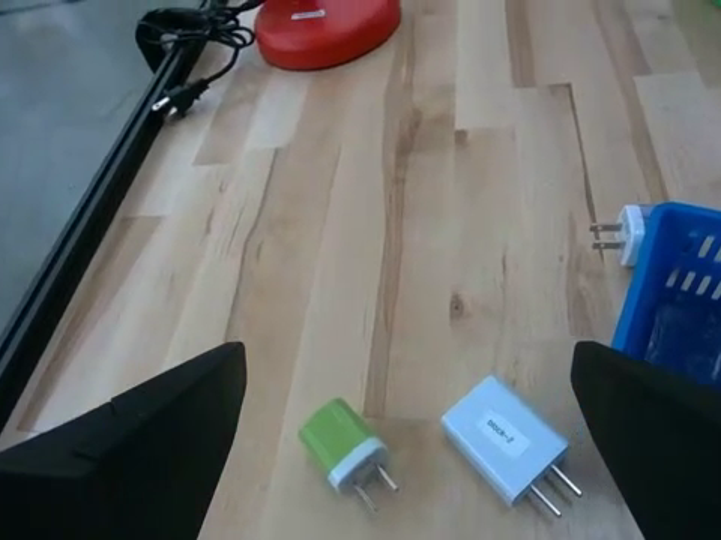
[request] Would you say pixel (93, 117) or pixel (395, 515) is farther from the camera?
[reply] pixel (93, 117)
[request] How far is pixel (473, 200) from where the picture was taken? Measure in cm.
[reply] 32.6
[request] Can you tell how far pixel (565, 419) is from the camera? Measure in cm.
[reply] 23.4
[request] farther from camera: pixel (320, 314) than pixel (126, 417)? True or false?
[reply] True.
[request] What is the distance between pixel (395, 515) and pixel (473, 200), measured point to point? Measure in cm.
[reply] 20.0
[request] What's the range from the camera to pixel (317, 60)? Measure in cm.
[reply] 44.8
